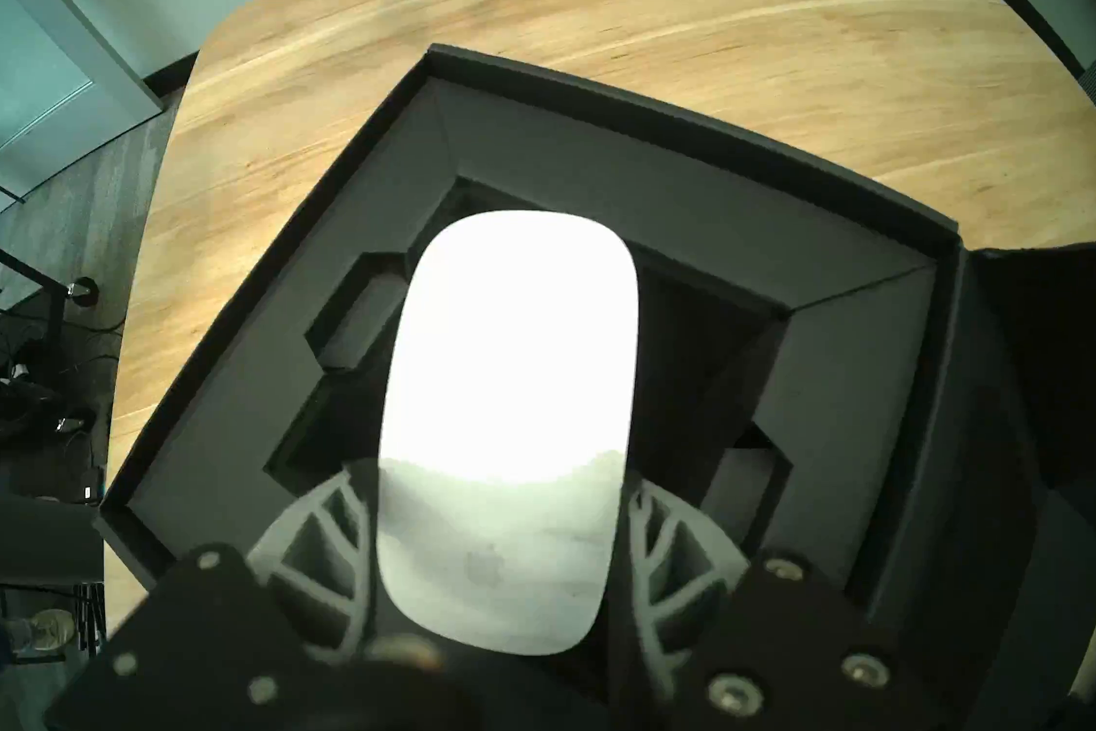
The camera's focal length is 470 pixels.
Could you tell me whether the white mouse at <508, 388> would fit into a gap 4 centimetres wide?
No.
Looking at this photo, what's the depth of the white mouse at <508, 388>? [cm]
10.9 centimetres.
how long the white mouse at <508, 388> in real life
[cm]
10.8 centimetres.
